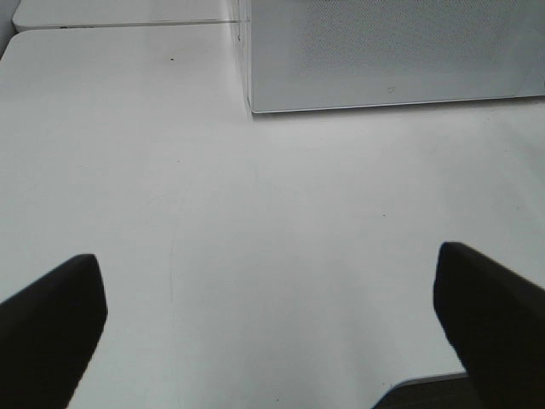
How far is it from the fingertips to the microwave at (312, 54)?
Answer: The fingertips are 0.402 meters from the microwave at (312, 54).
